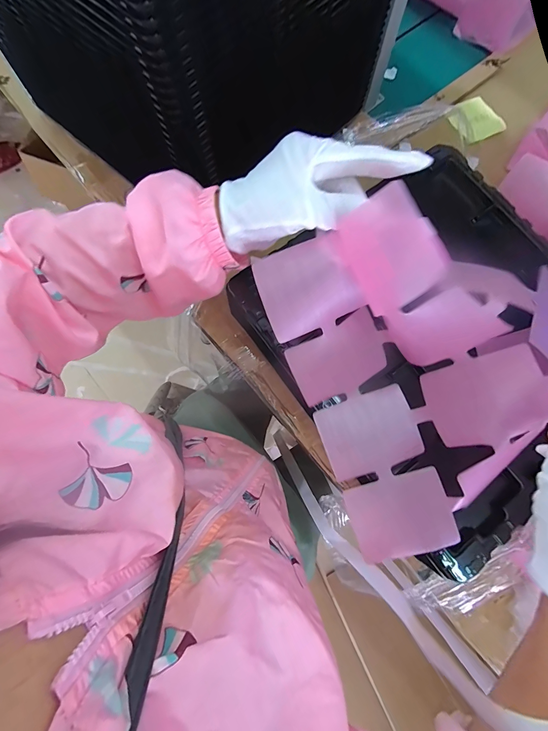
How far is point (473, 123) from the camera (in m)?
0.49
